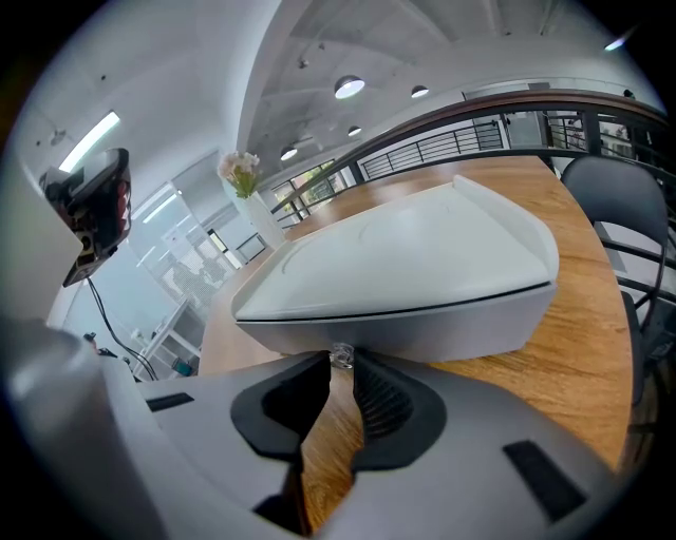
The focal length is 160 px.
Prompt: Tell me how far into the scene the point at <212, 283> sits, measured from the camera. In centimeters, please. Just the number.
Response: 234.7

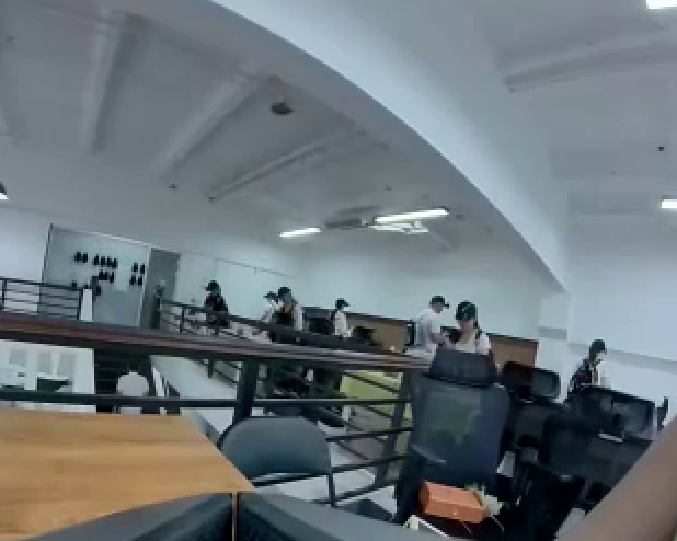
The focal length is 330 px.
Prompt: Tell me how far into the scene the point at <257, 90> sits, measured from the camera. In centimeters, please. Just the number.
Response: 413.9

